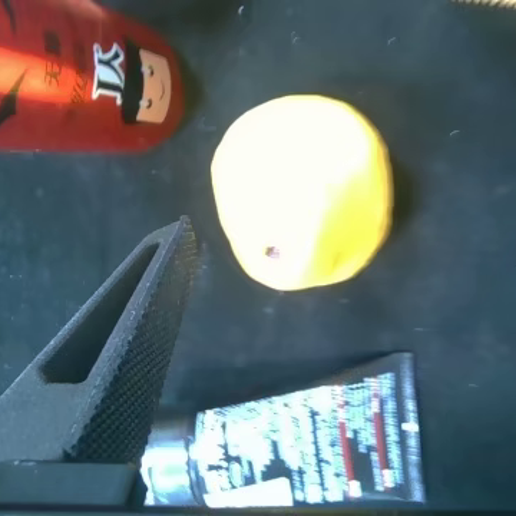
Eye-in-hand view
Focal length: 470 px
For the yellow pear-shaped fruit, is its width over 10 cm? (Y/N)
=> N
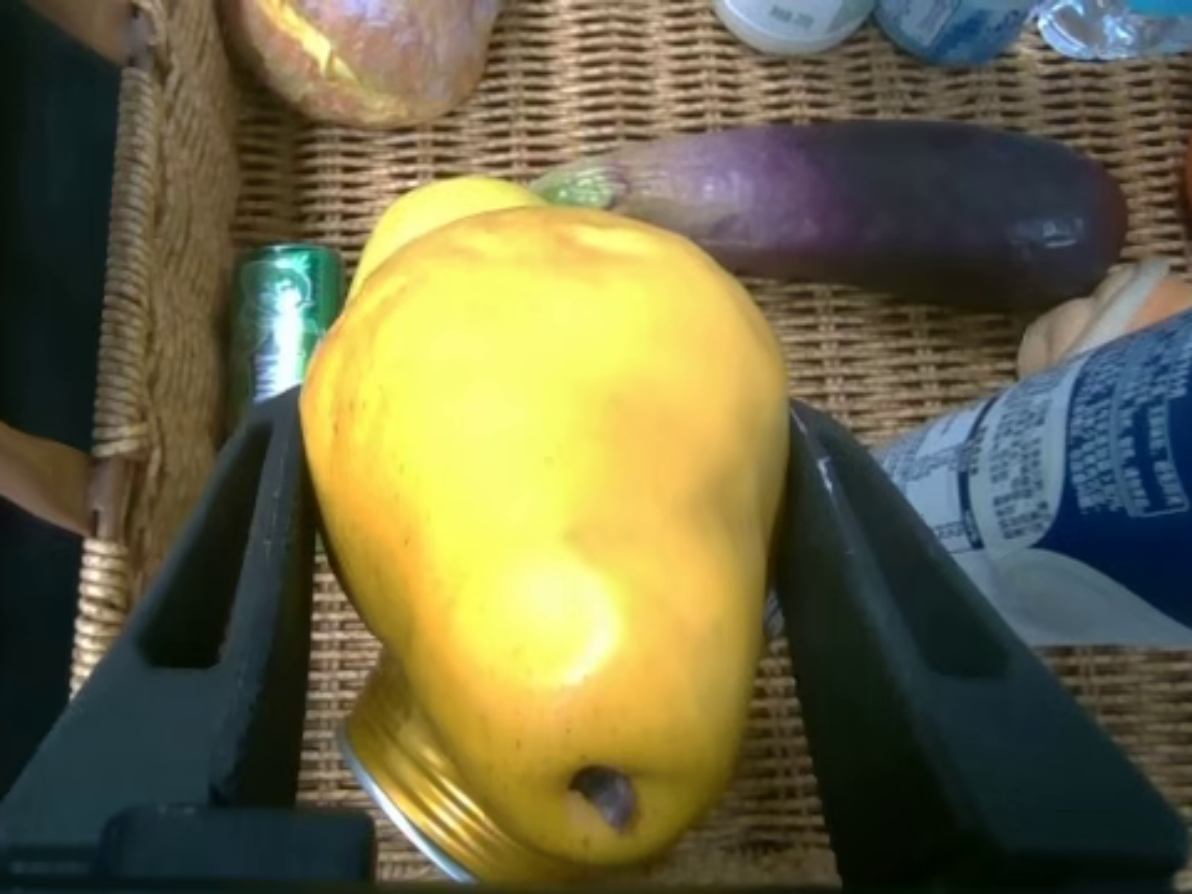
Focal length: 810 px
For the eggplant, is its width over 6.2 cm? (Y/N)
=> N
